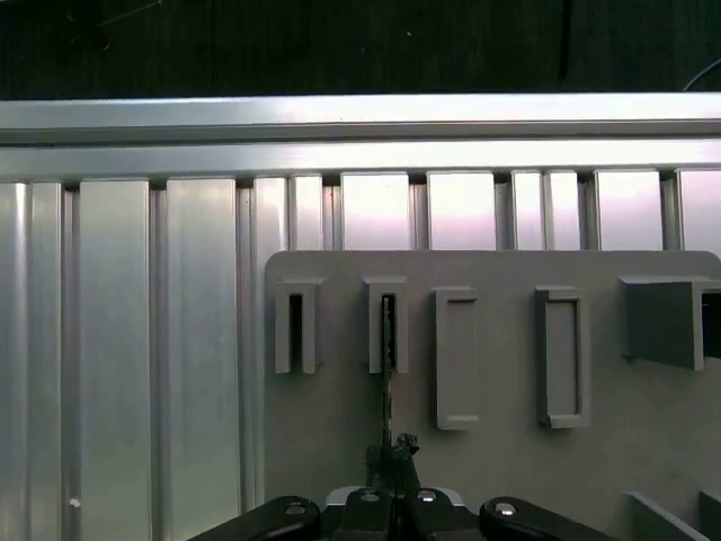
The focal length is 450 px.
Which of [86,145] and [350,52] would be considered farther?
[350,52]

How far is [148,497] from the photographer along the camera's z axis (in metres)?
0.197

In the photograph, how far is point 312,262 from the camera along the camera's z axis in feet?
0.642

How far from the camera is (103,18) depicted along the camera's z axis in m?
1.012

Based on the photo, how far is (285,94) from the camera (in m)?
1.018

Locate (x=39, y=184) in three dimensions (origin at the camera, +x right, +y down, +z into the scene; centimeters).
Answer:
(-14.4, -4.2, 20.0)

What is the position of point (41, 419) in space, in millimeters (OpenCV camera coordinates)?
(-142, 64, 197)

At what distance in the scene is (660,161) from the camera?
209 millimetres

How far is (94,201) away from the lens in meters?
0.200

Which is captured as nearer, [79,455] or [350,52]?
[79,455]

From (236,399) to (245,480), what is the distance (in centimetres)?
3.6

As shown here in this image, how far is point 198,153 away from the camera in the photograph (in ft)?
0.663

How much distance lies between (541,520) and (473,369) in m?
0.090

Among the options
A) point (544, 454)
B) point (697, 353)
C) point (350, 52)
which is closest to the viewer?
point (697, 353)

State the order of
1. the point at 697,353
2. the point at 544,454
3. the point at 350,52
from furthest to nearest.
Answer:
the point at 350,52, the point at 544,454, the point at 697,353

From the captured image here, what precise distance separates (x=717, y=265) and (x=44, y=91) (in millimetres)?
1270

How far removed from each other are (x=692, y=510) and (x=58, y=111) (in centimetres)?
33.5

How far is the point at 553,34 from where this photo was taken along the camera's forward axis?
104.9cm

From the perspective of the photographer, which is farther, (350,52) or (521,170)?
(350,52)

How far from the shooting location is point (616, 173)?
208 millimetres

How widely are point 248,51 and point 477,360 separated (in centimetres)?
103.6

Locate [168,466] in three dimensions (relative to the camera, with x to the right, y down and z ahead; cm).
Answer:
(-8.5, 8.5, 19.8)
